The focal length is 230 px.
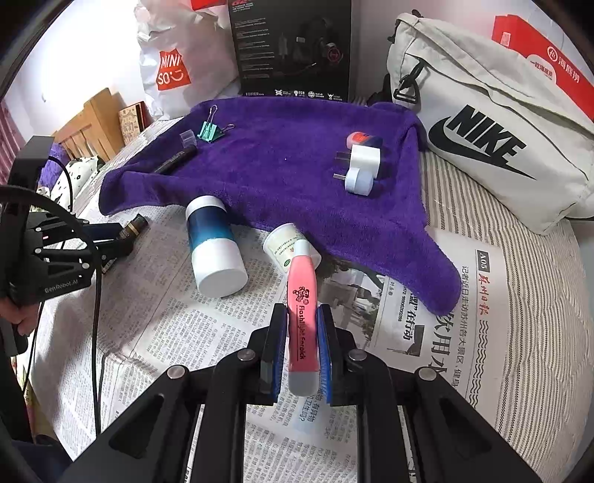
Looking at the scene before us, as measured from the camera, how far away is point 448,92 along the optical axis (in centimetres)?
17.0

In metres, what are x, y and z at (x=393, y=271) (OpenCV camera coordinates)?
(0.064, 0.013, 0.151)

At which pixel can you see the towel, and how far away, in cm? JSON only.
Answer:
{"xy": [290, 178], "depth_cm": 21.7}

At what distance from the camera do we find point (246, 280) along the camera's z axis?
5.98 inches

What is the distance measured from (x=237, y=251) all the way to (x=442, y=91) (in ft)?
0.903

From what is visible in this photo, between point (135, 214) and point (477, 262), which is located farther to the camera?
point (135, 214)

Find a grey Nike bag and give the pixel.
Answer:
(483,130)

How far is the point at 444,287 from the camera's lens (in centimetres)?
12.9

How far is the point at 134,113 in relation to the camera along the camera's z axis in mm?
517

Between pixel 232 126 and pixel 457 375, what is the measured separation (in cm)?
39.4

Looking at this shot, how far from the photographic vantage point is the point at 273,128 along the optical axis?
0.282m

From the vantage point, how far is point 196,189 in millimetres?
175

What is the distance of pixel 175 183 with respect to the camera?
183 millimetres

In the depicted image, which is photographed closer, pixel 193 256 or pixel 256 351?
pixel 256 351

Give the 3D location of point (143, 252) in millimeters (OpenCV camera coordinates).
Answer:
(-156, 0, 185)

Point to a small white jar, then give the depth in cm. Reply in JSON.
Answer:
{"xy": [282, 245], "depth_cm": 14.9}

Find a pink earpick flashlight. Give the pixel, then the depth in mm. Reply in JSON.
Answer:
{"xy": [303, 305], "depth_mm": 119}

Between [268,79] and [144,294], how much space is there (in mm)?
394

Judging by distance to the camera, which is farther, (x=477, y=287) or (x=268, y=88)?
(x=268, y=88)

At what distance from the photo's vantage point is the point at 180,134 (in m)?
0.255

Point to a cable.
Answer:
(95,317)

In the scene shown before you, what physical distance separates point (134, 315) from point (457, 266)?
0.883 ft
